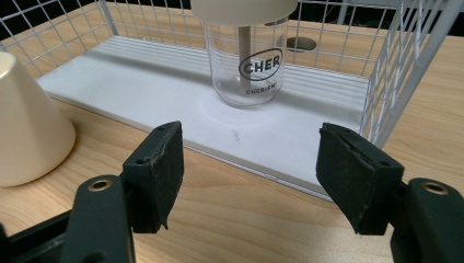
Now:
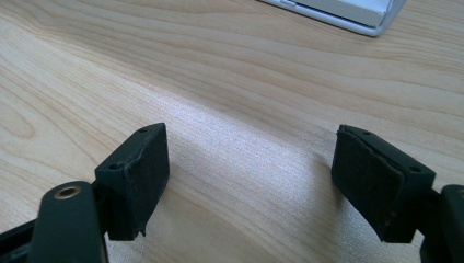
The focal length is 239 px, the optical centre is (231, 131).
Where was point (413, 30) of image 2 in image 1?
hidden
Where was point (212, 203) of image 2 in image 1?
out of view
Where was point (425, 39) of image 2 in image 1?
hidden
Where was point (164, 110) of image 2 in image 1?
out of view
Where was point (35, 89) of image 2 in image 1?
out of view
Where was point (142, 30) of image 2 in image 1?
hidden
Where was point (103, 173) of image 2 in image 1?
on the gripper
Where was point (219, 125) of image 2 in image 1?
out of view
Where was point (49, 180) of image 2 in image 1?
out of view
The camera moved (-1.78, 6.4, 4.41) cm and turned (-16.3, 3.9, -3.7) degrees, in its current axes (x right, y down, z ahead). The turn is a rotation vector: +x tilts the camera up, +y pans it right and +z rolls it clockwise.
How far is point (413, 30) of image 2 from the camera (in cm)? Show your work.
Same point in image 1: hidden, so can't triangulate
Estimated depth: about 14.8 cm
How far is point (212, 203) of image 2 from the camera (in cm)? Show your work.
Same point in image 1: out of view, so can't triangulate
Estimated depth: about 9.8 cm
